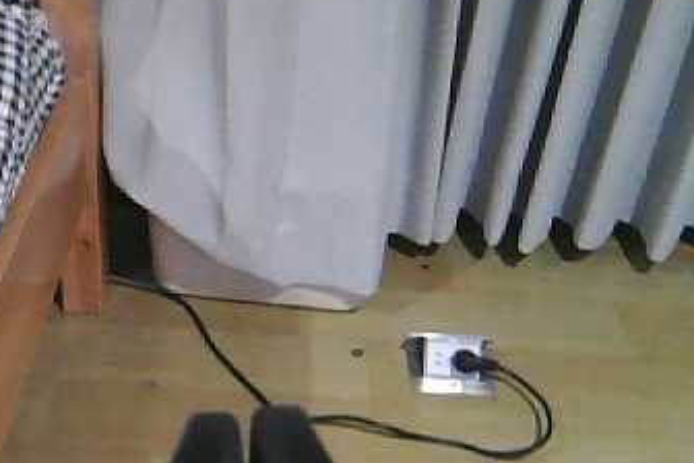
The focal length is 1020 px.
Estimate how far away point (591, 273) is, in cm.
169.0
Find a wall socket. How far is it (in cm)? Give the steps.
Pixel: (428, 350)
Endpoints: (448, 333), (448, 393)
Span in pixels = 393 - 333 = 60 px
True span ≈ 8.9 cm
Distance from the camera = focal length * true span / span in pixels = 1020 * 8.9 / 60 = 151.3 cm
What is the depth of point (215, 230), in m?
1.414
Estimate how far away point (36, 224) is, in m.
1.118
